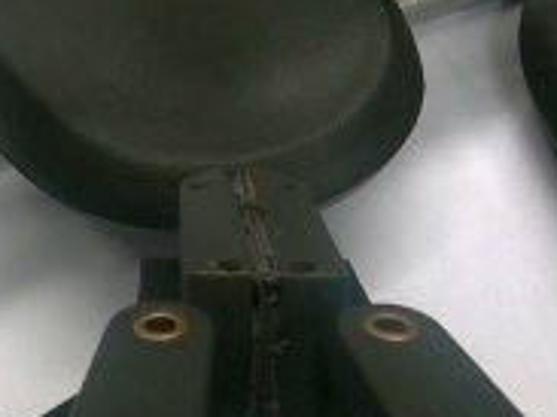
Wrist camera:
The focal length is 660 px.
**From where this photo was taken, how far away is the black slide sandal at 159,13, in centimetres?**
14

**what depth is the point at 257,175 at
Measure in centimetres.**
11

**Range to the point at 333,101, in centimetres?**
13

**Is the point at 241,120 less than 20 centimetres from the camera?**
Yes.

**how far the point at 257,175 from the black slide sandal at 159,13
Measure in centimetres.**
6

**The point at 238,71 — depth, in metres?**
0.13

